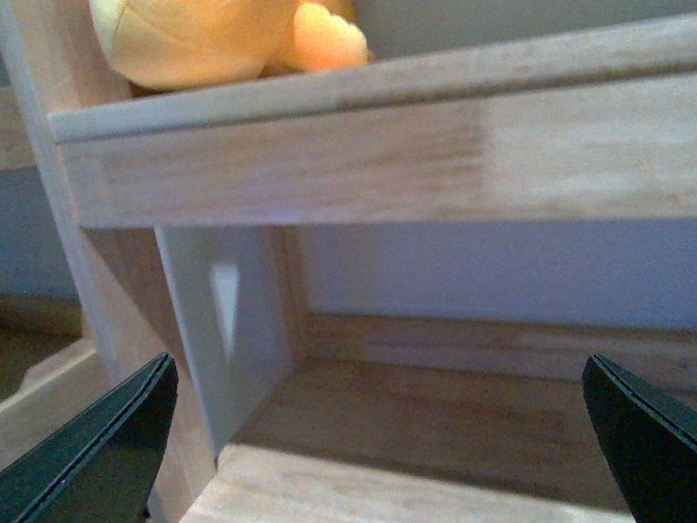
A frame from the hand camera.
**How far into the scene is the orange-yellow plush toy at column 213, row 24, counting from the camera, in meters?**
0.251

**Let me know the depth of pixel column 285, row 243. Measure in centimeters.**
59.0

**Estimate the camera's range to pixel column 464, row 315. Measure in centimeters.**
57.4

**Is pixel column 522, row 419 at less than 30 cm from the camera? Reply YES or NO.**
NO.

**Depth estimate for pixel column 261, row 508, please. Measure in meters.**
0.400

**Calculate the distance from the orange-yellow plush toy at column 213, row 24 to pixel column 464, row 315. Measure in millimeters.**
430

